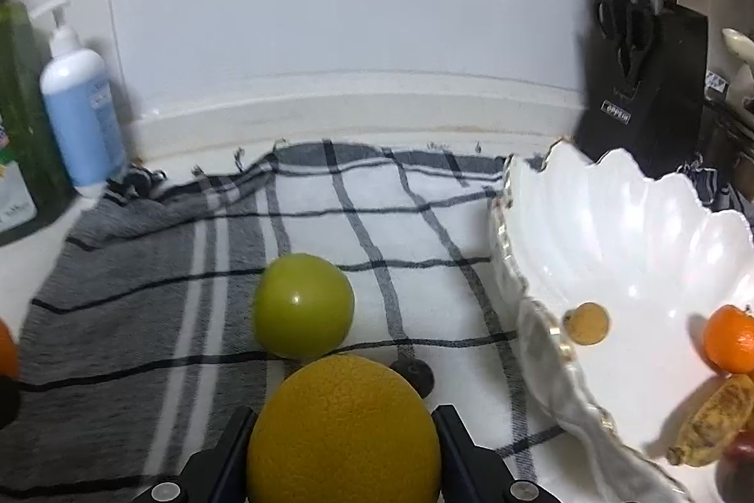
If the black knife block at [650, 120] is to end up where the green apple is now, must it go right or left in the camera view? Answer: left
If every pixel's y were replaced by height minus y, which side would the black knife block at [650, 120] land on, right or left? Answer: right
To bring the white scalloped bowl at [579, 231] to the middle of the view, should the image content be dragged left or right? Answer: left
If a cord tied at the lens exactly reached the green apple, would it be too short for the black knife block at [650, 120]? Answer: yes
